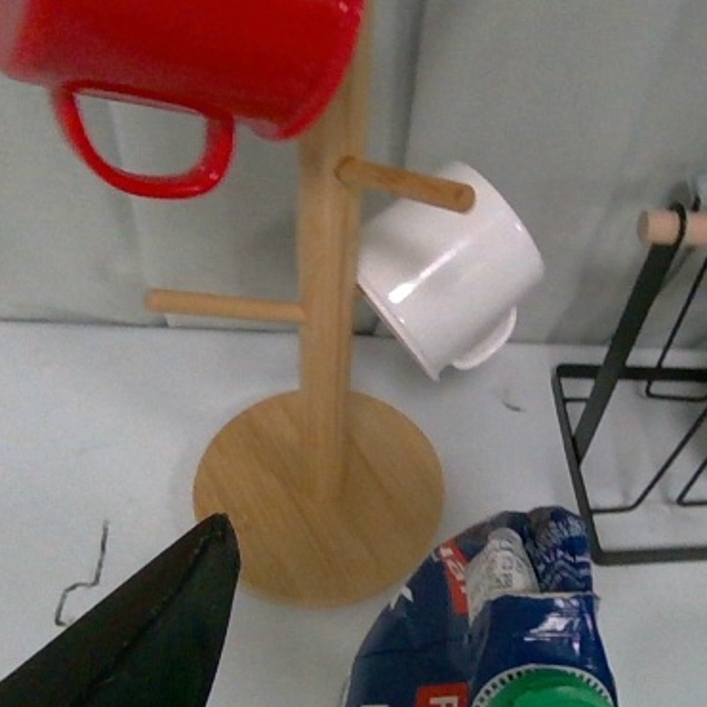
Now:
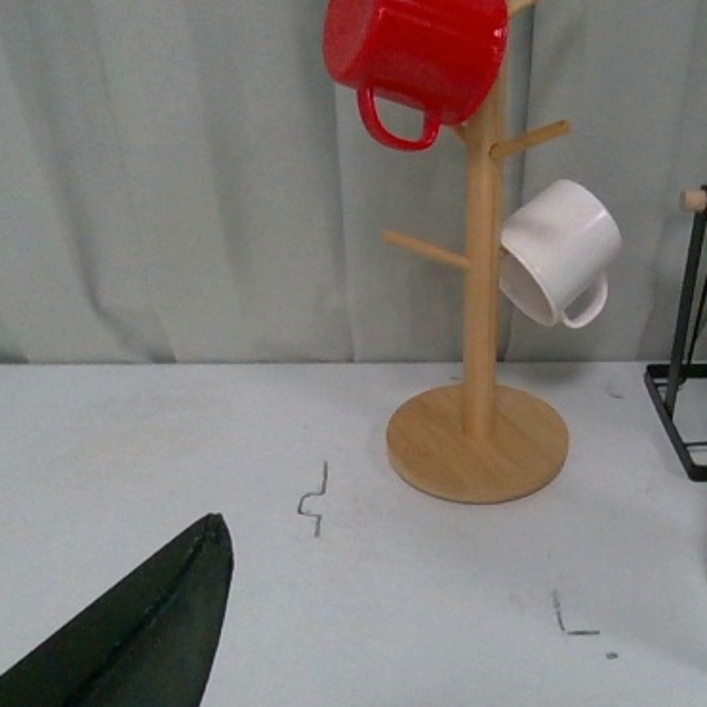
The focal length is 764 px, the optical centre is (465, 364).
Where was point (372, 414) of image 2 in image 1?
[184, 431]
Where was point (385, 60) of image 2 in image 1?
[90, 49]
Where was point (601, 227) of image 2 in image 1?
[511, 257]
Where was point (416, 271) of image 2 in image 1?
[245, 242]
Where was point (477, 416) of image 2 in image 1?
[319, 479]
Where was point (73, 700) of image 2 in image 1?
on the gripper
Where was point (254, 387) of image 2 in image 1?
[15, 371]
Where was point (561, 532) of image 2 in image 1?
hidden
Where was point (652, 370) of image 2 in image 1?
[563, 372]
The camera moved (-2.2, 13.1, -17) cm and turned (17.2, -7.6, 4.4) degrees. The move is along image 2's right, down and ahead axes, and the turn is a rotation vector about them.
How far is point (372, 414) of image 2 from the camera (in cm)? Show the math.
Match in image 1: (184, 431)
Lens distortion: small
Without the rotation = (184, 431) rotated by (-17.2, 7.6, -4.4) degrees = (293, 687)
Shift in y = 687 - 414 = 273 px
Pixels from centre = 687 - 364 = 323 px
Depth = (focal length · move down - pixels from centre · move ahead) / shift = (764 · 13.1 - 323 · (-17)) / 273 = (10008.4 - (-5491)) / 273 = 15499.4 / 273 = 56.8 cm
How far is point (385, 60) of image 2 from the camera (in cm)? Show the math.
Match in image 1: (90, 49)
Lens distortion: small
Without the rotation = (90, 49) rotated by (-17.2, 7.6, -4.4) degrees = (217, 326)
Shift in y = 326 - 60 = 266 px
Pixels from centre = 326 - 364 = -38 px
Depth = (focal length · move down - pixels from centre · move ahead) / shift = (764 · 13.1 - (-38) · (-17)) / 266 = (10008.4 - 646) / 266 = 9362.4 / 266 = 35.2 cm
